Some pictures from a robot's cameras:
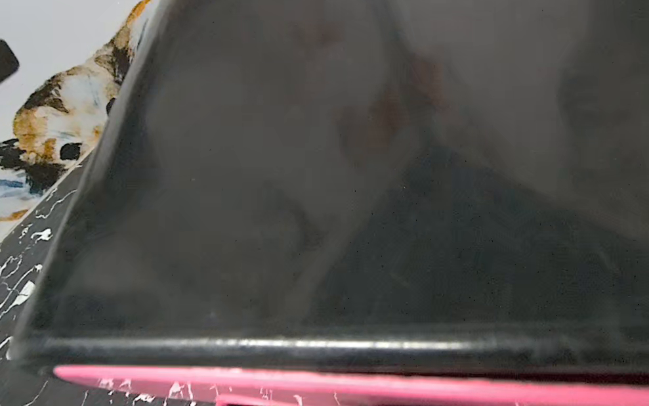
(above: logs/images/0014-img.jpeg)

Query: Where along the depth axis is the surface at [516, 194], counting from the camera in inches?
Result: Around 2.8 inches
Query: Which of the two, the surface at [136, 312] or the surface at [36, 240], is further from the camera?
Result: The surface at [36, 240]
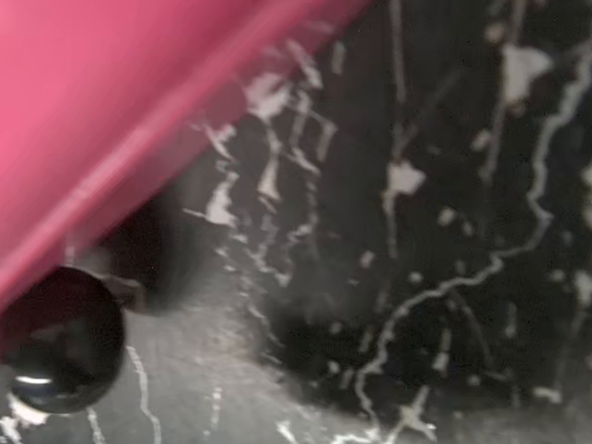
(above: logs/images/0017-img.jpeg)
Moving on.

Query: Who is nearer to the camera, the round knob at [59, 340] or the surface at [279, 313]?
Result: The round knob at [59, 340]
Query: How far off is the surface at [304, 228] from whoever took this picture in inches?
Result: Around 4.1 inches
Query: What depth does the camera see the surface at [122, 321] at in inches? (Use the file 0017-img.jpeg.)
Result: Around 3.9 inches
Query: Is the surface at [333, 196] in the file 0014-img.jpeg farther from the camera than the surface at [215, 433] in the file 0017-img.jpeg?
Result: No
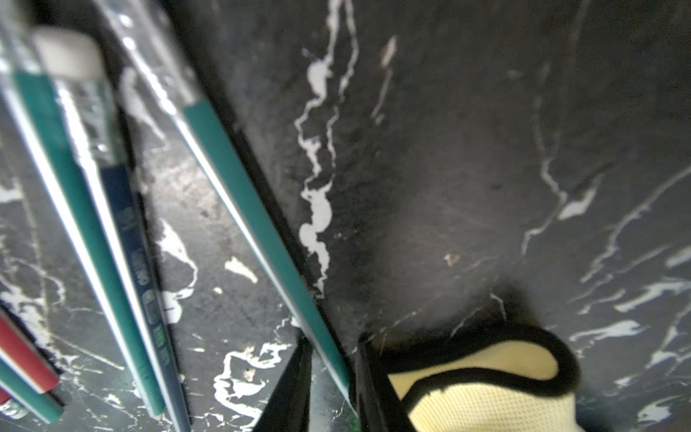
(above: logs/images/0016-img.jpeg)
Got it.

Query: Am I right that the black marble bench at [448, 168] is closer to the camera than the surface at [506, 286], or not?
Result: Yes
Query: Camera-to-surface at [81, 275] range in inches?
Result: Around 2.7 inches
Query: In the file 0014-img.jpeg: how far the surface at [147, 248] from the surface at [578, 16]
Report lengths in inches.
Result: Around 3.9 inches
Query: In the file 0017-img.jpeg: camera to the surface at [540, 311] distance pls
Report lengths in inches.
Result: Around 3.8 inches
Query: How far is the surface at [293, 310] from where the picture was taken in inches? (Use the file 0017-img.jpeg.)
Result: Around 4.3 inches
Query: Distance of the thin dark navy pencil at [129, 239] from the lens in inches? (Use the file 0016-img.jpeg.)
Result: Around 2.3 inches
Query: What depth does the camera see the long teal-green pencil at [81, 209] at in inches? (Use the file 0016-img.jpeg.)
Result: Around 2.1 inches
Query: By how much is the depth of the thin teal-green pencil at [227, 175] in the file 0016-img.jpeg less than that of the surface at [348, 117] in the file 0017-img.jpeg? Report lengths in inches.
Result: 1.8 inches
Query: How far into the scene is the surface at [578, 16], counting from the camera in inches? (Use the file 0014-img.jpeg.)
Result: Around 3.2 inches
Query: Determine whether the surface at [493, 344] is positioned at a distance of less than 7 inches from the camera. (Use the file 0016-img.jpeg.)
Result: Yes
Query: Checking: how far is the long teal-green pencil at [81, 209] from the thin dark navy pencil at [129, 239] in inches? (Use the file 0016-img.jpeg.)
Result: Around 0.4 inches
